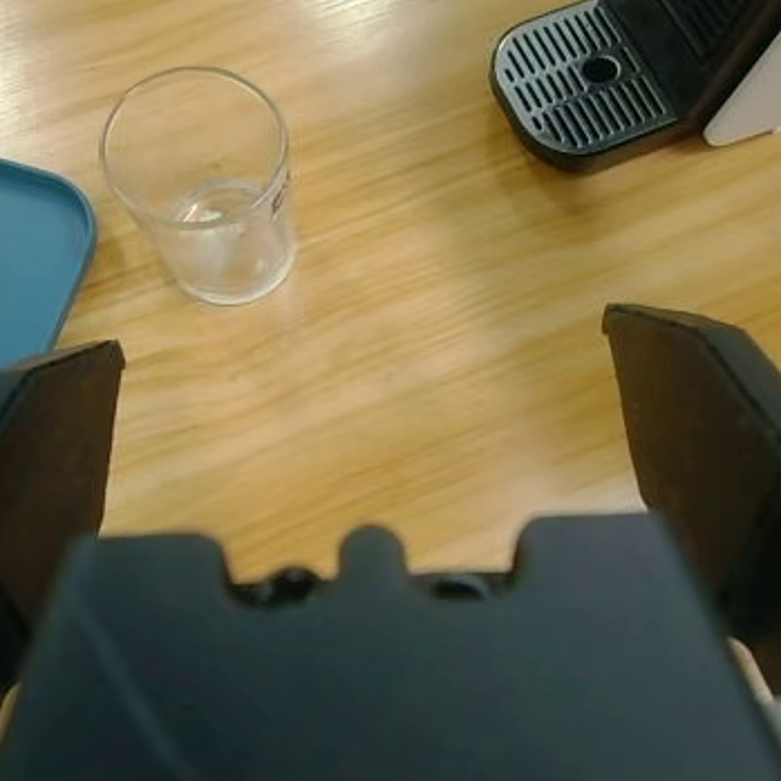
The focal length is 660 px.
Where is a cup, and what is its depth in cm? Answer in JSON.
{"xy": [193, 137], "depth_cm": 31.5}
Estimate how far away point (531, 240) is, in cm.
34.1
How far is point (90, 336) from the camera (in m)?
0.323
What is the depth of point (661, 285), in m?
0.336
